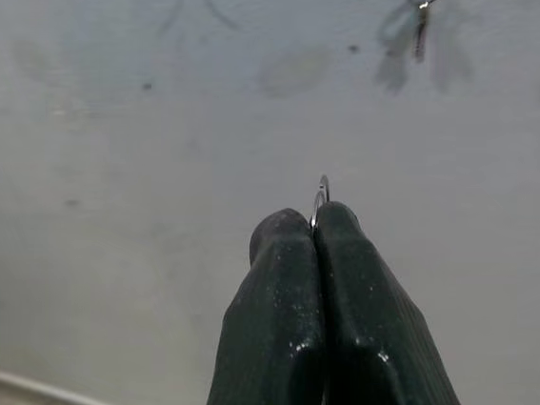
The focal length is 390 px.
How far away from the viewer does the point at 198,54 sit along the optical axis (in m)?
0.409

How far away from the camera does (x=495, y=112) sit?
0.346m

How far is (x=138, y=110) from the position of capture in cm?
46.6

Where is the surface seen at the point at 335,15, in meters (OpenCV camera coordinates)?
(0.060, -0.170, 0.351)

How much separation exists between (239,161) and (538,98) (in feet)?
0.981

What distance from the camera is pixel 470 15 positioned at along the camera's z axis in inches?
12.46

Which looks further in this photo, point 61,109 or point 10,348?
point 10,348

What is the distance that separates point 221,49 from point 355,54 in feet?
0.450

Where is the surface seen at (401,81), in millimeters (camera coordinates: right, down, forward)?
(122, -113, 359)

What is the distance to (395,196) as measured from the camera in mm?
416

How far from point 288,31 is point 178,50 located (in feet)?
0.406

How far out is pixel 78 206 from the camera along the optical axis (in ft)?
1.893

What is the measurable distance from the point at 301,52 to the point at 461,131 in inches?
6.72

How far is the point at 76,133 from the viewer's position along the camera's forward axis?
512 millimetres

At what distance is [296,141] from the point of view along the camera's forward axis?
42.1 centimetres

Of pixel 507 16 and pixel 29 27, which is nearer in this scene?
pixel 507 16

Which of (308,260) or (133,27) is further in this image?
(133,27)
